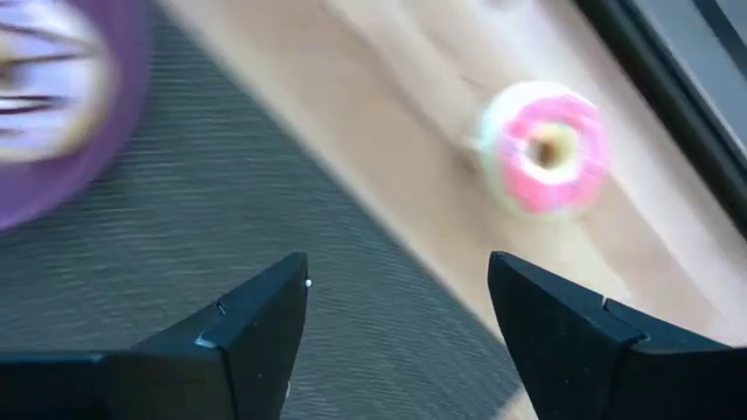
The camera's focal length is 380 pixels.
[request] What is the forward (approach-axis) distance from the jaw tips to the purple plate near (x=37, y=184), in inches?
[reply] ~3.7 in
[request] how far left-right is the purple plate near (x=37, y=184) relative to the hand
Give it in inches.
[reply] 7.4 in to the left
